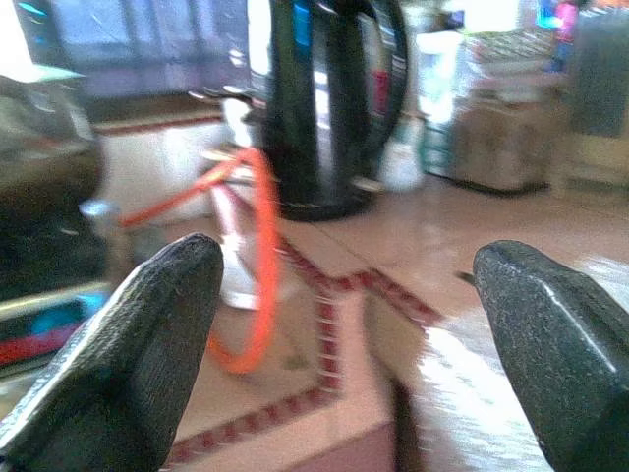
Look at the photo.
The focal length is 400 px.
Distance, the point at 161,414 to the point at 217,393? In centimeters, please.
=> 33.4 centimeters
Distance, the point at 227,146 to the point at 167,434? In centimeters, please.
=> 71.6 centimeters
Distance, the point at 291,84 to the point at 535,366? In centimeters, please.
=> 41.0 centimeters
Could you figure out which of the point at 217,393 and the point at 161,414 is farther away?
=> The more distant is the point at 217,393.
